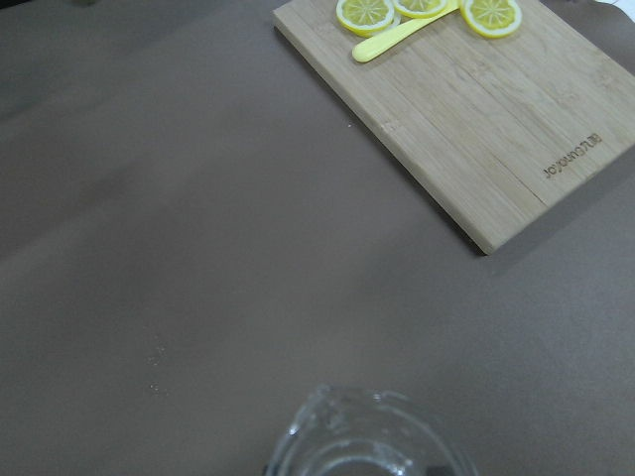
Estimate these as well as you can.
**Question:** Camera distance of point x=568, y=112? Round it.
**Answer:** About 17 inches.

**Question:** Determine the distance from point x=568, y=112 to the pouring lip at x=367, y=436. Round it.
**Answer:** About 13 inches.

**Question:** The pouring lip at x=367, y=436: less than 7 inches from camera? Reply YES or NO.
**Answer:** NO.

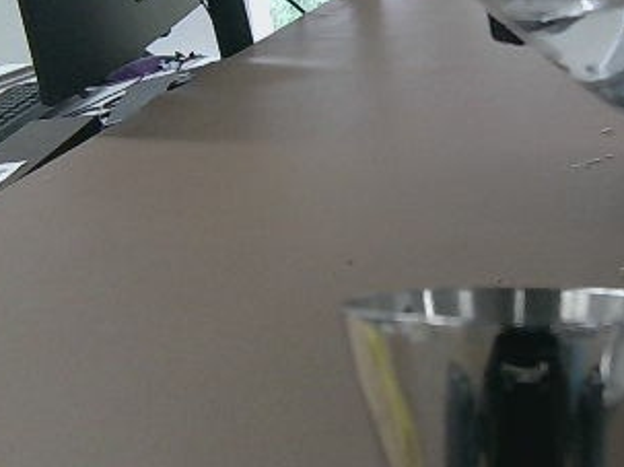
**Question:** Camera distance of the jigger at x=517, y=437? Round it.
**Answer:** About 4 inches.

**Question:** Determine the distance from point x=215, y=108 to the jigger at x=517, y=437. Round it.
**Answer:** About 32 inches.

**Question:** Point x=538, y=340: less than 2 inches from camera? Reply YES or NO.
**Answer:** NO.

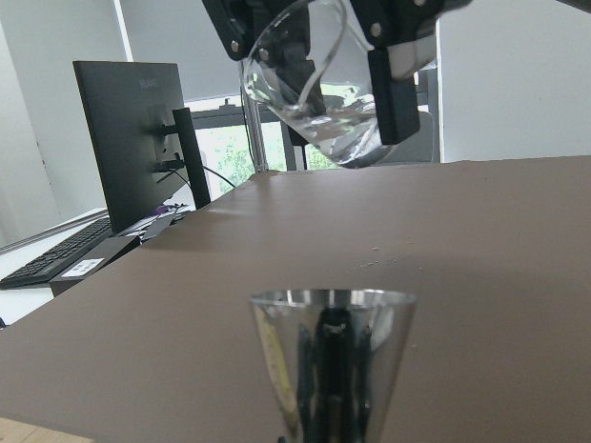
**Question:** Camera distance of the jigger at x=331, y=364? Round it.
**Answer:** About 5 inches.

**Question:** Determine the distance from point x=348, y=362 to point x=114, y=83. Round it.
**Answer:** About 35 inches.

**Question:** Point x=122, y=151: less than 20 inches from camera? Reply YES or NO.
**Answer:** NO.

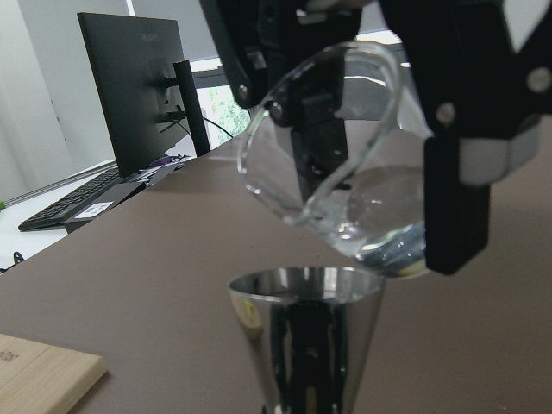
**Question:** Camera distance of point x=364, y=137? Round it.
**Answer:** About 4 inches.

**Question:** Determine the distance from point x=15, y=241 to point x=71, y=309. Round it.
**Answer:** About 24 inches.

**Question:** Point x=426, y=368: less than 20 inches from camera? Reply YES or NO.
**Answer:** YES.

